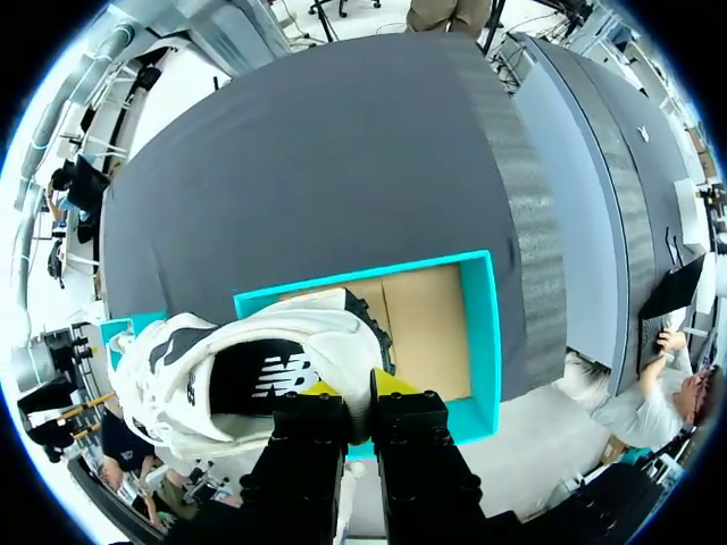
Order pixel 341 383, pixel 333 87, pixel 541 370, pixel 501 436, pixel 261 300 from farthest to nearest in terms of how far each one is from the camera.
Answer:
1. pixel 501 436
2. pixel 333 87
3. pixel 541 370
4. pixel 261 300
5. pixel 341 383

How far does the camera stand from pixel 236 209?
0.476 meters

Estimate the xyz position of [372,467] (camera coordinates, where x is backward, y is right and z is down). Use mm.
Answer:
(-1256, 71, 1281)

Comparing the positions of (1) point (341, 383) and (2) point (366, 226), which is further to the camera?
(2) point (366, 226)

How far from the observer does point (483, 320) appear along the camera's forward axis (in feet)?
1.070

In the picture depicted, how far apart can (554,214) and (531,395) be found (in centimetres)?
137.4

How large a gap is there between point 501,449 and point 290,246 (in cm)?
184.1

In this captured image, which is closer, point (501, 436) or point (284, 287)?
point (284, 287)

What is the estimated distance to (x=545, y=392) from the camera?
44.28 inches

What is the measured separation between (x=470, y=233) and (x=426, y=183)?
12.6 cm

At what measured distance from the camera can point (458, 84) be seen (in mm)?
392

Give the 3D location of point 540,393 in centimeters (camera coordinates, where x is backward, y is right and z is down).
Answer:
(-113.2, 119.1, 76.8)

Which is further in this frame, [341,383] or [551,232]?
[551,232]

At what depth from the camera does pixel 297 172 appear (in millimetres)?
452

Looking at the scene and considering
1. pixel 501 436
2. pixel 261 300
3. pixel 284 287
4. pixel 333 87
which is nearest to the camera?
pixel 284 287

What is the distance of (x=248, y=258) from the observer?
476 millimetres

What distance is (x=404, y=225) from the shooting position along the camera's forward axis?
0.429m

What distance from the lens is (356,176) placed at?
1.433ft

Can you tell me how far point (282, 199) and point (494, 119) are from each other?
1.654 ft

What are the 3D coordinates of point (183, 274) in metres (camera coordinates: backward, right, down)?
(-0.508, -0.471, -0.011)

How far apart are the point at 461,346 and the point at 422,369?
0.289 ft

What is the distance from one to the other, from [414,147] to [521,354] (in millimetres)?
483

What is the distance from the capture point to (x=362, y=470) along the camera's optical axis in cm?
122.7
